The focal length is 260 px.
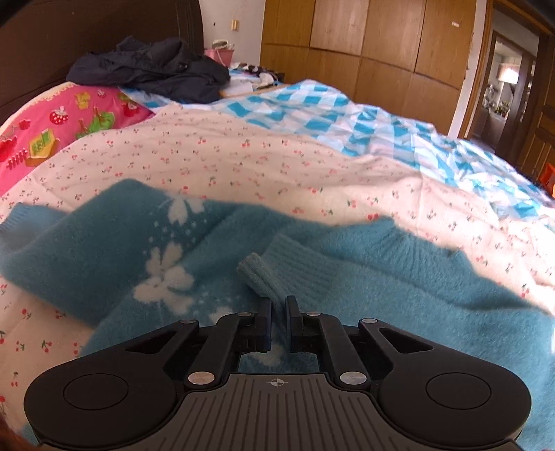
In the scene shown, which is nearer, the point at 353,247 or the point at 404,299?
the point at 404,299

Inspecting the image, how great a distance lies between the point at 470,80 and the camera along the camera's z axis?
1548 mm

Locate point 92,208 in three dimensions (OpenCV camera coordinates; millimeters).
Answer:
(-163, -28, 182)

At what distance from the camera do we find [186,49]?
2.115 ft

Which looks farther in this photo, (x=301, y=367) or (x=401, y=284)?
(x=401, y=284)

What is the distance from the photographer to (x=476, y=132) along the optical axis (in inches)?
132.20

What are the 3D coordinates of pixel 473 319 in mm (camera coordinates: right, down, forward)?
(178, 73, 181)

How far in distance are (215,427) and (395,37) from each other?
2178mm

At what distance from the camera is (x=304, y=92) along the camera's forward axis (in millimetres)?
857

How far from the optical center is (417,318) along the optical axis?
18.3 centimetres

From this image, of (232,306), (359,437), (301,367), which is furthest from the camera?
(232,306)

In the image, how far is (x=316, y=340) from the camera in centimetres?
9.0

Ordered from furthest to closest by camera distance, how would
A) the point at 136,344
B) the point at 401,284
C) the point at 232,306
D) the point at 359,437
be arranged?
the point at 401,284 → the point at 232,306 → the point at 136,344 → the point at 359,437

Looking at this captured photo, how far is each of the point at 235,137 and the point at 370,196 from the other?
253mm

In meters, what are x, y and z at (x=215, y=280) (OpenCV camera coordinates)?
(-0.048, 0.030, 0.189)

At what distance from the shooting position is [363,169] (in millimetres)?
399

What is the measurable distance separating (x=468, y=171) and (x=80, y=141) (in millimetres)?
879

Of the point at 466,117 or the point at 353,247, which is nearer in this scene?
the point at 353,247

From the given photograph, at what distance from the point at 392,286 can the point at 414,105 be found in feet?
6.63

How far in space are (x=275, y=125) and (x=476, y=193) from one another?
46.5cm

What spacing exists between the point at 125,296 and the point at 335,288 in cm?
16.4

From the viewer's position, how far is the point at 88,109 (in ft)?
1.29

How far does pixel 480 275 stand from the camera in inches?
9.21
